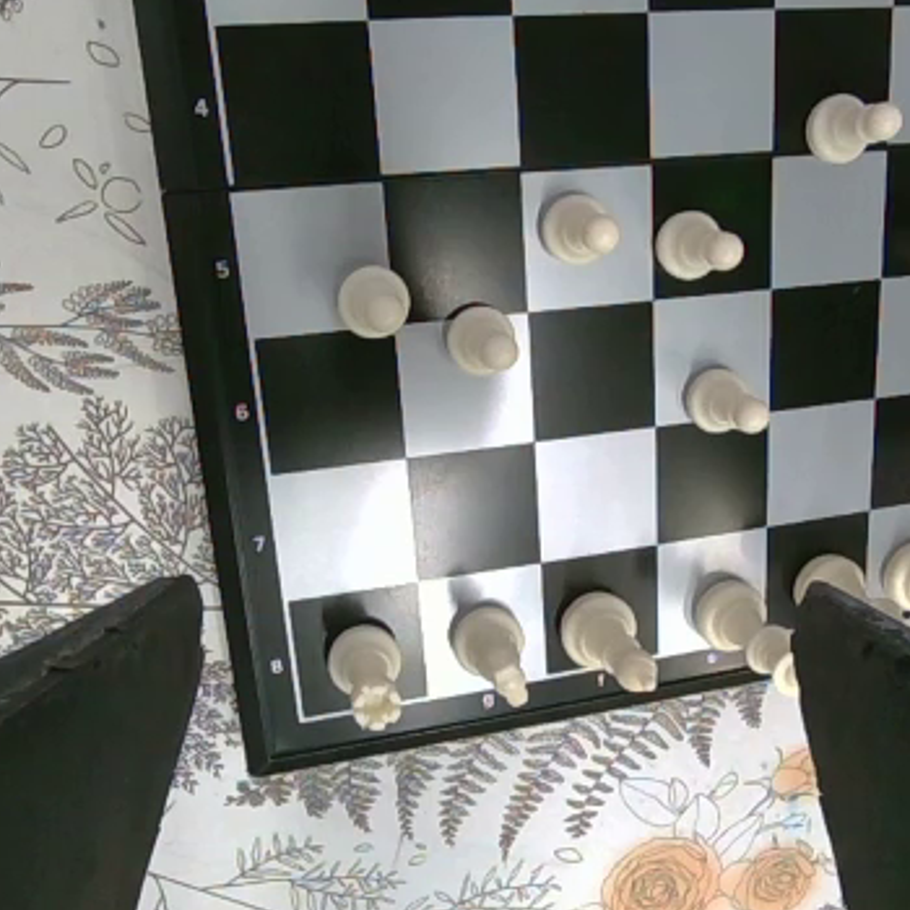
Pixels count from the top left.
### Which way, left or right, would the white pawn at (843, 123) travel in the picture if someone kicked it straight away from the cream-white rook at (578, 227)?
Right.

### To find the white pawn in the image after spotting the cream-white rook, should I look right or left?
Right.

